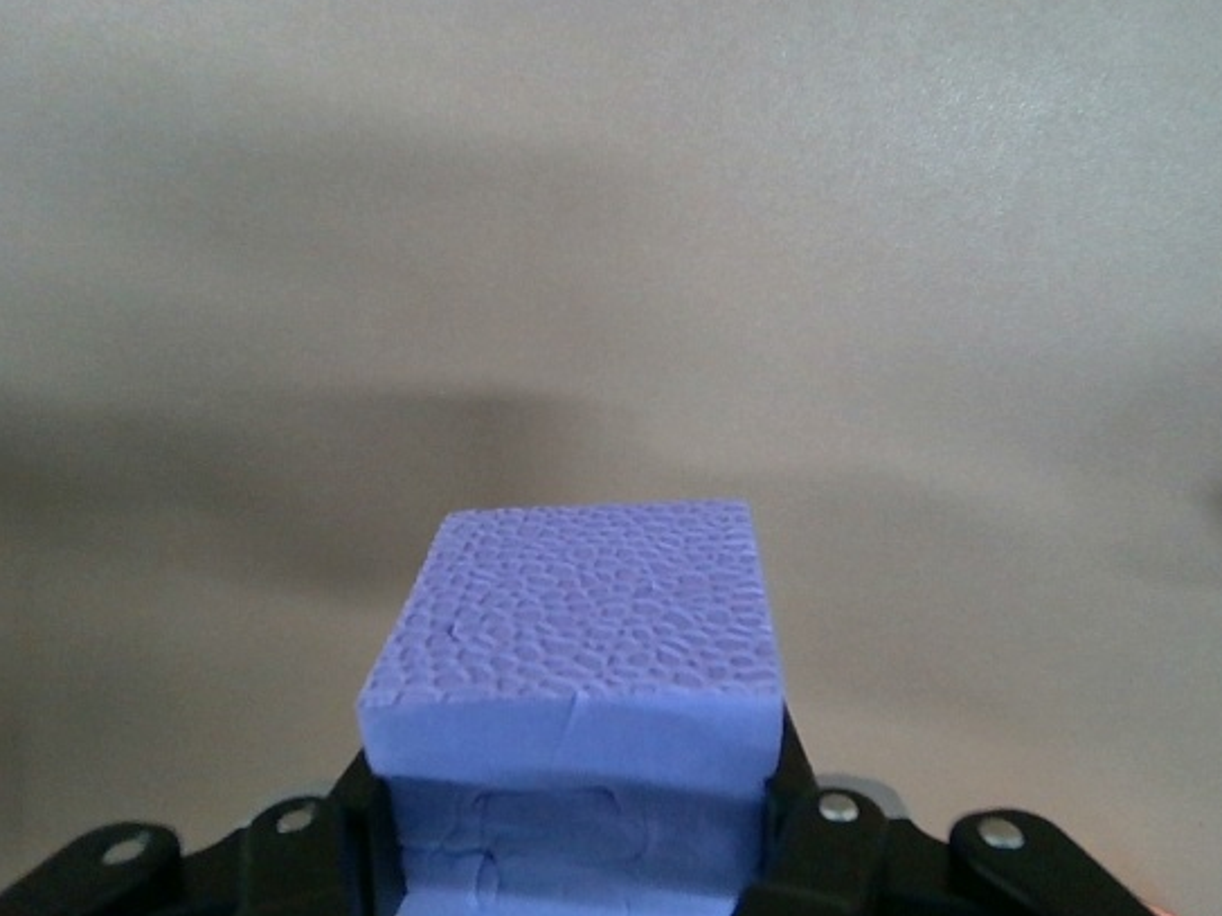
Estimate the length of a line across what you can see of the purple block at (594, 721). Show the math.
Real size ≈ 5.7 cm
Opposite edges: (361, 721), (782, 721)
Apparent size = 782 − 361 = 421 px
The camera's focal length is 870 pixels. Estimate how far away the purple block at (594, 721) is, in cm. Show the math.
Depth = focal length × real size / apparent size = 870 × 5.7 / 421 = 11.8 cm
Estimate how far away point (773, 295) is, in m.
0.25
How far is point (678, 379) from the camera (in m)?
0.26
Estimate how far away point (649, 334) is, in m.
0.26
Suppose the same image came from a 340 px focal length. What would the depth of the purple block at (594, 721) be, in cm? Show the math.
Depth = focal length × real size / apparent size = 340 × 5.7 / 421 = 4.6 cm
